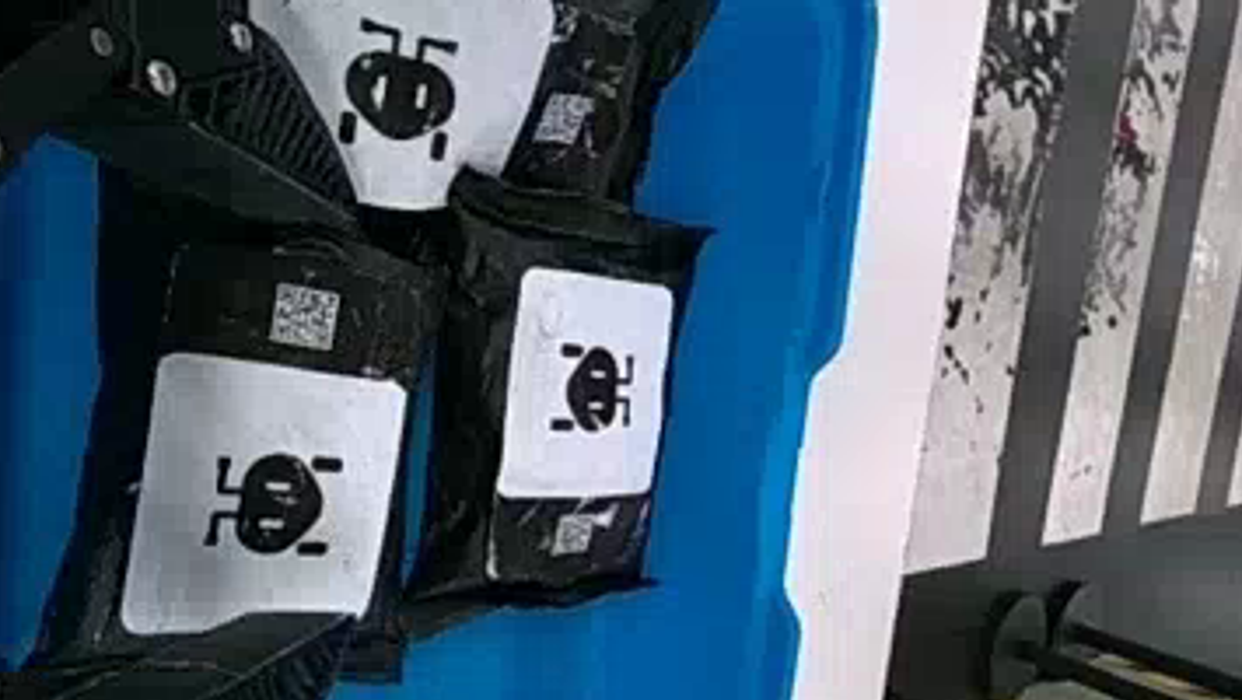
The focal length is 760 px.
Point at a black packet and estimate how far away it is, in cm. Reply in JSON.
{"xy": [533, 544], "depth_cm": 22.9}
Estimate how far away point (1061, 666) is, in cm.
204.1
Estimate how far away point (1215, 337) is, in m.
2.798
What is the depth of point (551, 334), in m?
0.218
